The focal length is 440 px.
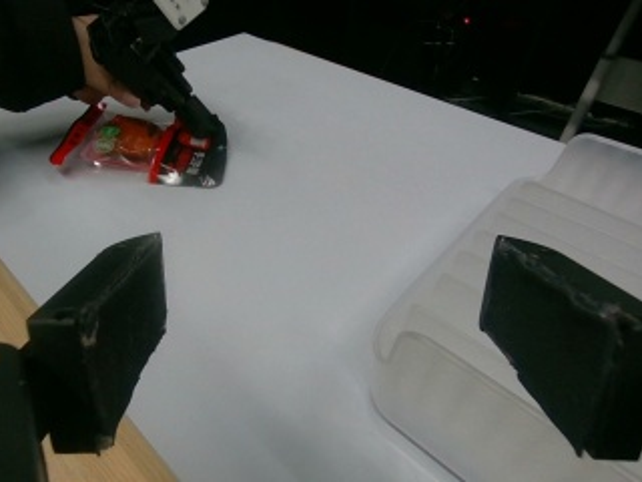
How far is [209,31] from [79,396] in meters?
1.470

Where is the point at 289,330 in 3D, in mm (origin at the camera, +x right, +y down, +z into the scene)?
(-21, 58, 283)

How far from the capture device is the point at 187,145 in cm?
41.8

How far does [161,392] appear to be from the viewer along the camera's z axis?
0.795ft

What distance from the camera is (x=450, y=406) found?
18.8 cm

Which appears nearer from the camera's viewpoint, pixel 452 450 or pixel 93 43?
pixel 452 450

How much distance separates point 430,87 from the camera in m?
1.981

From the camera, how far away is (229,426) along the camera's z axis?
9.14 inches

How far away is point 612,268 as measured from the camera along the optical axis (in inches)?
10.45

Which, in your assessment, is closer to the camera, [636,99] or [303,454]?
[303,454]

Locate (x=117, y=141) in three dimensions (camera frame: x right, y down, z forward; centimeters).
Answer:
(-19.4, -9.5, 39.8)

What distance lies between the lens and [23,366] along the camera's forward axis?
5.8 cm

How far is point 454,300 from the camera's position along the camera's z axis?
0.778ft

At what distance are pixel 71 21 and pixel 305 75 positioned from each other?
1.063 ft

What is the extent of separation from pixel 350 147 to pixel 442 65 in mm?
1700

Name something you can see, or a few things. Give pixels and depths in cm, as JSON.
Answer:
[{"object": "packet", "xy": [147, 147], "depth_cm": 39.8}, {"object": "tray", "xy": [580, 201], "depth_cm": 31.2}]

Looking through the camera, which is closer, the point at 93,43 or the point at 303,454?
the point at 303,454

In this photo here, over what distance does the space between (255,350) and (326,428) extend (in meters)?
0.064
